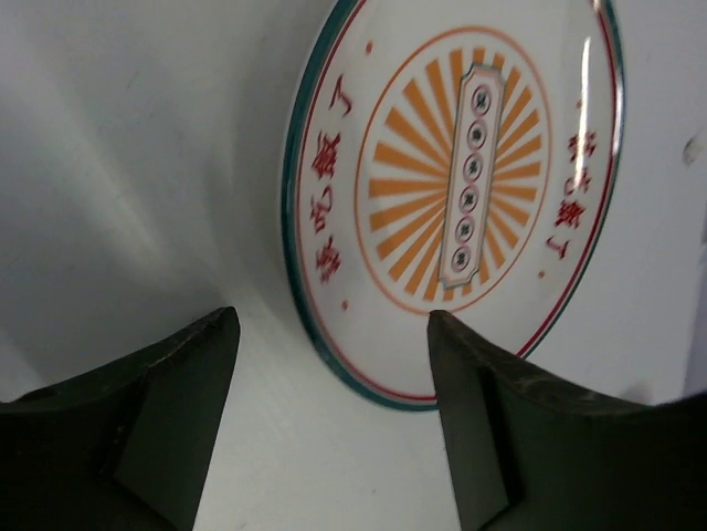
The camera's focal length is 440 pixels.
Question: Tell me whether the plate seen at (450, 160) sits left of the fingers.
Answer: no

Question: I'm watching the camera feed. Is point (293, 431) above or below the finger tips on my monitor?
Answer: below

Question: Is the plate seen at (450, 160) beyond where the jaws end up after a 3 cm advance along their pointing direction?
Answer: yes

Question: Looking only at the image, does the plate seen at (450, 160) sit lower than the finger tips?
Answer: no

